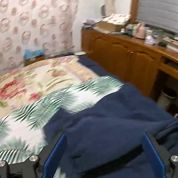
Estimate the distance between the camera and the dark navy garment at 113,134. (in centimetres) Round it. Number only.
18
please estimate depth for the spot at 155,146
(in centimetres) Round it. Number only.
8
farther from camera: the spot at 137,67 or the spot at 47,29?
spot at 47,29
